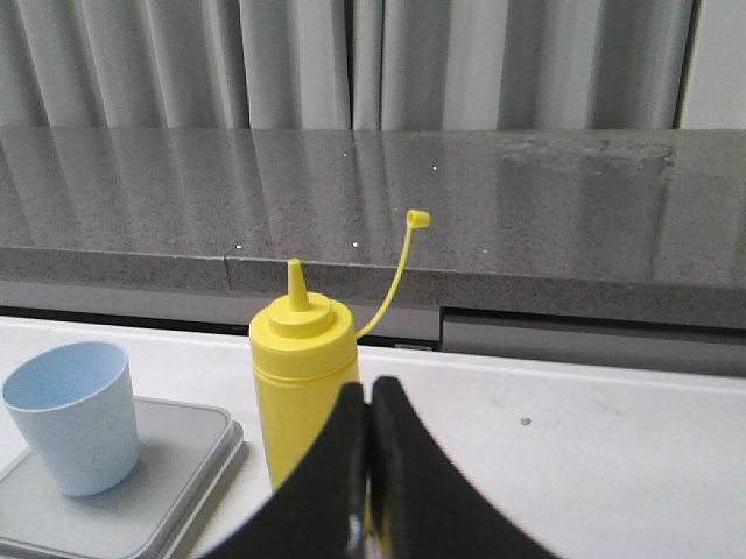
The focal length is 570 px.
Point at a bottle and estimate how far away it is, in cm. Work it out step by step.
Location: (304, 337)
Endpoints: (261, 311), (357, 353)
Apparent size = sqrt((357 - 261)^2 + (353 - 311)^2) = 105 px
Actual size: about 6.4 cm
Distance = focal length * actual size / apparent size = 570 * 6.4 / 105 = 34.7 cm
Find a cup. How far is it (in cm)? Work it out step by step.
Location: (63, 427)
Endpoints: (60, 348), (82, 495)
Apparent size = sqrt((82 - 60)^2 + (495 - 348)^2) = 149 px
Actual size: about 10.1 cm
Distance = focal length * actual size / apparent size = 570 * 10.1 / 149 = 38.6 cm
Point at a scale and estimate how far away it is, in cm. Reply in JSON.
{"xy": [152, 517], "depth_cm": 37.6}
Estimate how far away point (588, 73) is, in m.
1.032
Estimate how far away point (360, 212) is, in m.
0.704
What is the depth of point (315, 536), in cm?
6.5
